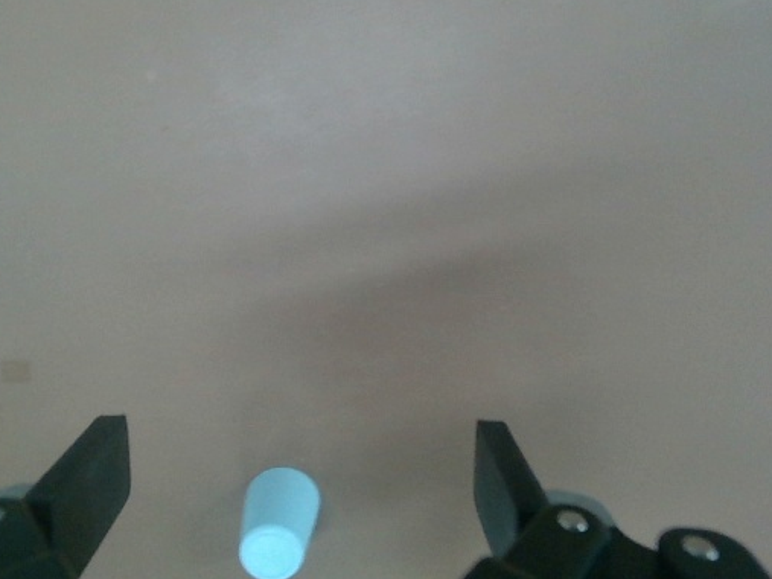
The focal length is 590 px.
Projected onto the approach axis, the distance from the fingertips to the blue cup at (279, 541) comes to 0.323 meters.
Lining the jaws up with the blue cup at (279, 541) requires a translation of 0.045 meters to the left and 0.264 meters down.
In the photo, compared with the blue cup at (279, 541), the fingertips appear higher.
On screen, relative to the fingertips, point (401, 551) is lower.
